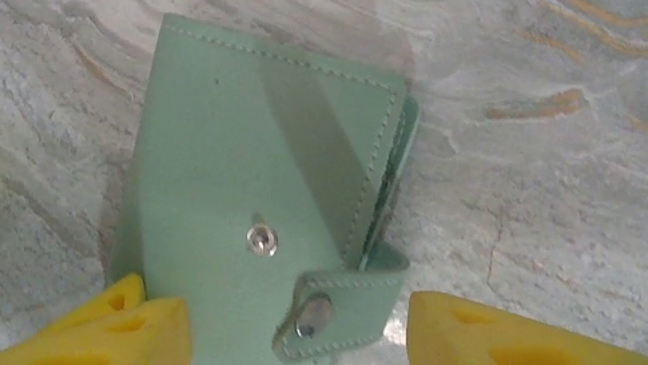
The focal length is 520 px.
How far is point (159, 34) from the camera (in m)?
0.152
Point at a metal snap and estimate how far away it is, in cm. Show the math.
Pixel: (315, 314)
Edges: (296, 333), (330, 300)
Size in pixels = √((330 - 296)² + (333 - 300)²) = 47 px
Physical size ≈ 1.0 cm
Depth = focal length × physical size / size in pixels = 520 × 1.0 / 47 = 11.1 cm
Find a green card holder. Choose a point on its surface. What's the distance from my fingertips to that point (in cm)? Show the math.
Where the fingertips would meet: pixel (299, 319), depth ≈ 9.3 cm
Green card holder: pixel (271, 149), depth ≈ 14.0 cm
Ahead = object depth - fingertip depth = 14.0 - 9.3 = 4.7 cm
Right of the fingertips ≈ -0.7 cm
Down from the fingertips ≈ -2.8 cm
Straight-line distance = √(ahead² + right² + down²) = √(4.7² + (-0.7)² + (-2.8)²) = 5.5 cm
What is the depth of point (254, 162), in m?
0.141
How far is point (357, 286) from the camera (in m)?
0.128
